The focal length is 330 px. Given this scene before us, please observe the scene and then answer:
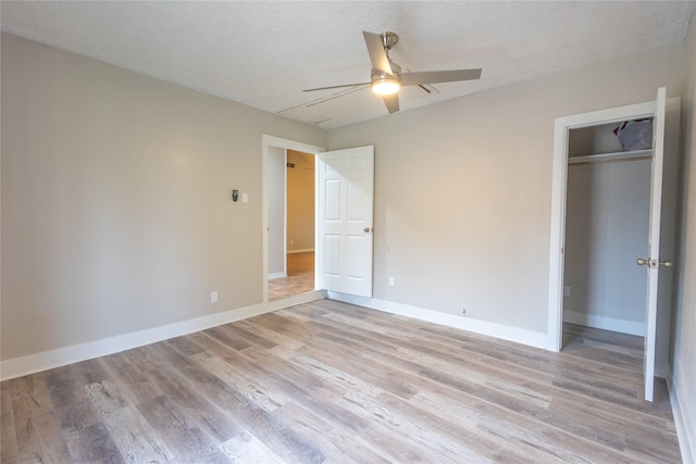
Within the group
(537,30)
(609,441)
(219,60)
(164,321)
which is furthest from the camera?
(164,321)

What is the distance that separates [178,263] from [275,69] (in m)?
2.12

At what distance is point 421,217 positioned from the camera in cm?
389

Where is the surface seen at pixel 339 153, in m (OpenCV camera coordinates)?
(-0.11, -1.10, 4.57)

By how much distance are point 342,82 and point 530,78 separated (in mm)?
1762

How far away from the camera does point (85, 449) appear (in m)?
1.72

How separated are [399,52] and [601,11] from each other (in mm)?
1300

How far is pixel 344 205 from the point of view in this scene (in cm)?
458

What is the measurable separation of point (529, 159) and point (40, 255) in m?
4.25

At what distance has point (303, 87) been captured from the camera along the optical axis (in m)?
3.30

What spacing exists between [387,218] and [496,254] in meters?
1.40

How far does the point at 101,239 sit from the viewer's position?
2.82m

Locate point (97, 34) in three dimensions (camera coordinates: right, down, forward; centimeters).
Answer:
(-183, -144, 237)

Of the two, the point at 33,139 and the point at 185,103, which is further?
the point at 185,103

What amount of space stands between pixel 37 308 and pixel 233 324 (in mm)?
1676

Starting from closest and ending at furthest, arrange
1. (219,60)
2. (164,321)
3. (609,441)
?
(609,441)
(219,60)
(164,321)

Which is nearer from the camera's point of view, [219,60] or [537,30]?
[537,30]

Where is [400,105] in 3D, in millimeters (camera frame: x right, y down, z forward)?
(613, -1466, 3777)

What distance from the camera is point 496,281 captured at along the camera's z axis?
3.34m

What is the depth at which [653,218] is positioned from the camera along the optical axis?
211 centimetres

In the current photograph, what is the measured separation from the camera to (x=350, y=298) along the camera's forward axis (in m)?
4.65

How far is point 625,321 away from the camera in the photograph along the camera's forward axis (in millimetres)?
3469

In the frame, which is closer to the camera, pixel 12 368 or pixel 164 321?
pixel 12 368
